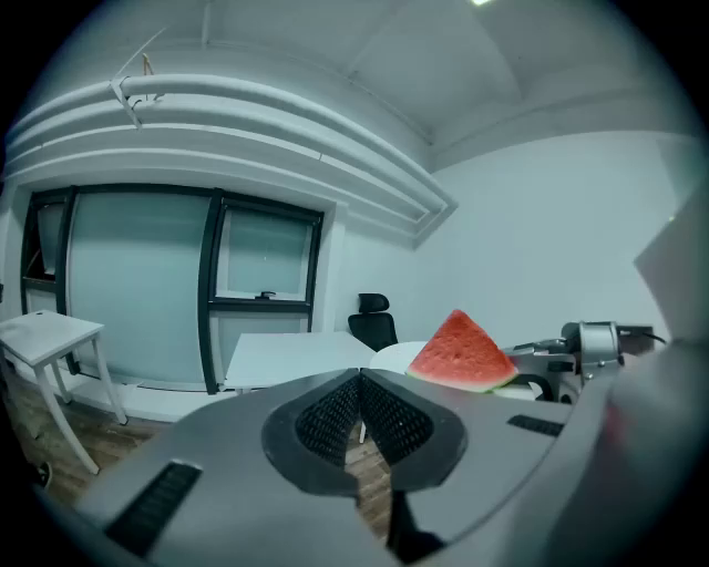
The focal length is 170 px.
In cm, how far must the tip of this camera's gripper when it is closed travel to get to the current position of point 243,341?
104.9

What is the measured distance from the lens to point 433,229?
1623 millimetres

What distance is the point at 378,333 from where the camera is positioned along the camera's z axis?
4.637 ft

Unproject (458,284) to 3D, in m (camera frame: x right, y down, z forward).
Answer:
(0.913, 0.001, 1.369)

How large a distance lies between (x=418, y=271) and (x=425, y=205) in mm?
700

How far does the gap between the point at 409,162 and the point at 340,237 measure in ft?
2.458

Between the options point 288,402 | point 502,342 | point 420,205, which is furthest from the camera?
point 420,205

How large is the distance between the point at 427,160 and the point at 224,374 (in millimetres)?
3134

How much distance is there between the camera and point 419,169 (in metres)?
1.030

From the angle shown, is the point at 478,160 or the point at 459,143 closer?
the point at 478,160

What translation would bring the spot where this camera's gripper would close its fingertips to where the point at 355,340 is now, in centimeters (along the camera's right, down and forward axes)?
(-1.7, 35.4, 105.5)

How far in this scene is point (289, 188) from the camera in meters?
1.056

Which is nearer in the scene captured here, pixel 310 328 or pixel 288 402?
pixel 288 402

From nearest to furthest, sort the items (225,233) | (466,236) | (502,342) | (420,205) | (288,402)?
1. (288,402)
2. (502,342)
3. (225,233)
4. (466,236)
5. (420,205)

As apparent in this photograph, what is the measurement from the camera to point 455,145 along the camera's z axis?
1.355 meters

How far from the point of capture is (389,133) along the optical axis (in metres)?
1.380

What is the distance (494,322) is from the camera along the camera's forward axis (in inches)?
41.89

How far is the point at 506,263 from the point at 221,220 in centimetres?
222.0

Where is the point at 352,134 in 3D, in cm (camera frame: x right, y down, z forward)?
(-2.0, -85.4, 76.6)

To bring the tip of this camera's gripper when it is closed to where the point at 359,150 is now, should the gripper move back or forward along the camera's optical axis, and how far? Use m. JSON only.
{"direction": "forward", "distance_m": 0.853}

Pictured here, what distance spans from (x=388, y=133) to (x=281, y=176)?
122.9cm

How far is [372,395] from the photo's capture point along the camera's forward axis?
9.1 cm

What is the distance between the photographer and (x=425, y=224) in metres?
1.708

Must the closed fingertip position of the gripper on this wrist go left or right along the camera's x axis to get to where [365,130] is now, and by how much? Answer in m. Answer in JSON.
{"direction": "right", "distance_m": 0.042}

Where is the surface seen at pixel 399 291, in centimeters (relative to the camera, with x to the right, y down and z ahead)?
(45.3, 8.3, 172.9)

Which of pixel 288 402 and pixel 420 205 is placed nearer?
pixel 288 402

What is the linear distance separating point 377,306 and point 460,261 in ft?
2.810
